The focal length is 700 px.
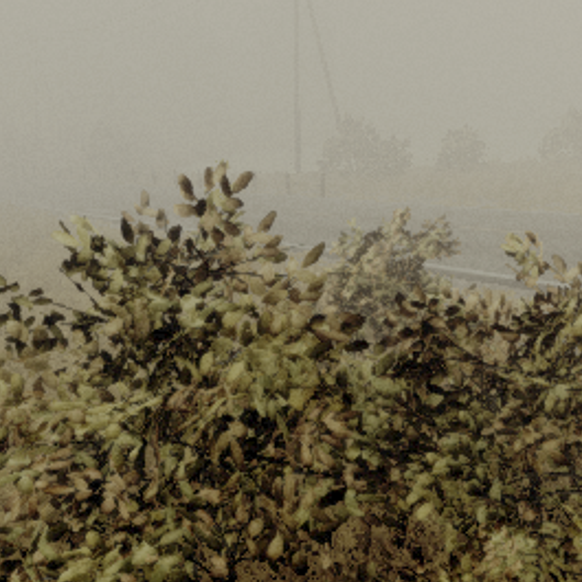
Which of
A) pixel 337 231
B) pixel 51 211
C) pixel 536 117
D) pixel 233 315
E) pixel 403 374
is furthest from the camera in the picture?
pixel 536 117

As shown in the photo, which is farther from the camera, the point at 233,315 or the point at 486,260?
the point at 486,260

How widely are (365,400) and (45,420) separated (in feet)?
6.73

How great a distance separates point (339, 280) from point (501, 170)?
24079 mm

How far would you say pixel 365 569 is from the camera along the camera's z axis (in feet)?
18.1

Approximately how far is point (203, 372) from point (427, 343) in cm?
155

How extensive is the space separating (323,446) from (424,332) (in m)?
1.01

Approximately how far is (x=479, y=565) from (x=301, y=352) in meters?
1.40

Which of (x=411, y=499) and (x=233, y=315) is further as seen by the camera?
(x=411, y=499)

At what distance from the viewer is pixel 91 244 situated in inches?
164

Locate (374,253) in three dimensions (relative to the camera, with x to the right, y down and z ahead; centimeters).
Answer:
(104, -42, 937)

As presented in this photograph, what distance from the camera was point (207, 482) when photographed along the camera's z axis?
4979mm

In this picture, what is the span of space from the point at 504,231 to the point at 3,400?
1726cm

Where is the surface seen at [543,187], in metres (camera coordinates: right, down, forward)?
(9.38, -3.63, 28.17)

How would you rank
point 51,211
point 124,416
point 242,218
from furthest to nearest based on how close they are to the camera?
point 51,211 → point 242,218 → point 124,416

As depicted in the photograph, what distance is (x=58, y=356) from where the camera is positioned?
43.4ft

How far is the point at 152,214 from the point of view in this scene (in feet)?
19.3

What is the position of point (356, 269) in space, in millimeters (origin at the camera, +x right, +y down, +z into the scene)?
(795, -217, 9074)

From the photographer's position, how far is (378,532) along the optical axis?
6738mm

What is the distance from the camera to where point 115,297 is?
3.73 metres
